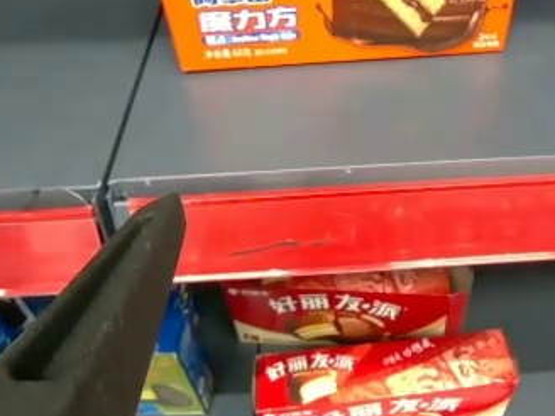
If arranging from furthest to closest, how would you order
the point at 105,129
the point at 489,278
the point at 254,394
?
1. the point at 489,278
2. the point at 254,394
3. the point at 105,129

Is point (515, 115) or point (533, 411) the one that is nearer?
point (515, 115)

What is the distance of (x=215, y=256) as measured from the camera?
265 millimetres

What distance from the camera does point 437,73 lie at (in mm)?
292

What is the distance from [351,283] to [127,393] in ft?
1.61

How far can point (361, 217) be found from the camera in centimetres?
25.0

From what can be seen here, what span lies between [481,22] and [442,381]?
35.3cm

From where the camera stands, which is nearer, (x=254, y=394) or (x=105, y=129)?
(x=105, y=129)

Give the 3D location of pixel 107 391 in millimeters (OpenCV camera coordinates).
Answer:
(-25, 28, 88)

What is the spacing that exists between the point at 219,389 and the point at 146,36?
0.43 m

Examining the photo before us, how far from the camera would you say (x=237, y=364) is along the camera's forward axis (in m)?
0.66

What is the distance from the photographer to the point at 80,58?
34.0 centimetres

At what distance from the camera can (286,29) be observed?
29.4 cm

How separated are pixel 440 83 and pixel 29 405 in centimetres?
25.8

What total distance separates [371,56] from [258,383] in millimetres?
348

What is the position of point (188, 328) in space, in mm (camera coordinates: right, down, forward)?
(-89, 125, 586)

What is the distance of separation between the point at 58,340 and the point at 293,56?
0.24m

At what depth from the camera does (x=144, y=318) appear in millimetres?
103

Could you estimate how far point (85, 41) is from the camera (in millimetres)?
352

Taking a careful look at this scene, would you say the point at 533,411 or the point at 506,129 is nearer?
the point at 506,129

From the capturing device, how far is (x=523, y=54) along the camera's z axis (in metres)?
0.30

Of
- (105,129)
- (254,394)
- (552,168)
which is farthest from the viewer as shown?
(254,394)

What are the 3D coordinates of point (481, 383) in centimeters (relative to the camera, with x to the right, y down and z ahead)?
(19.6, 16.9, 50.5)
